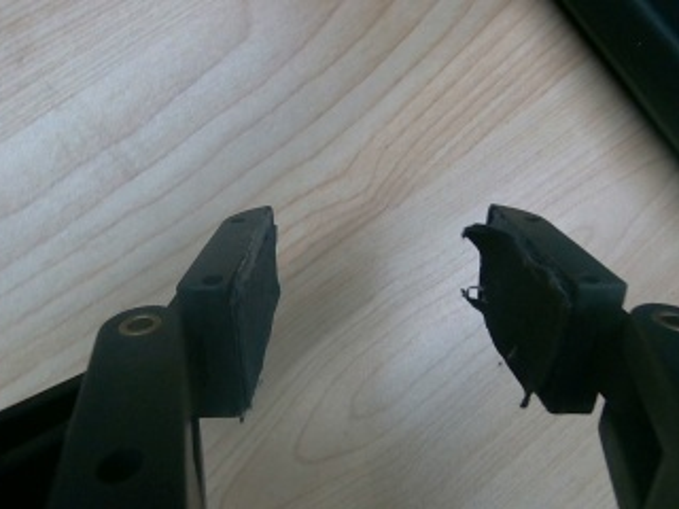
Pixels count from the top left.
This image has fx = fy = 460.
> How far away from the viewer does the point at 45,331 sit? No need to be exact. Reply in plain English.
From where the picture was taken, the point at 45,331 is about 14cm away.
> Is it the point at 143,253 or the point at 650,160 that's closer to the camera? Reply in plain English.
The point at 143,253 and the point at 650,160 differ in depth, and the closer of them is the point at 143,253.
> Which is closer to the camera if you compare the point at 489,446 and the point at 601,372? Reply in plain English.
Of the point at 489,446 and the point at 601,372, the one in front from the camera's view is the point at 601,372.
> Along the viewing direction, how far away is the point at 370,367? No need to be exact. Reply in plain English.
The distance between the lens and the point at 370,367 is 15cm.
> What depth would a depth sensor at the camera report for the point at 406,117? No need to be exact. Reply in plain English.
From where the picture was taken, the point at 406,117 is about 15cm away.
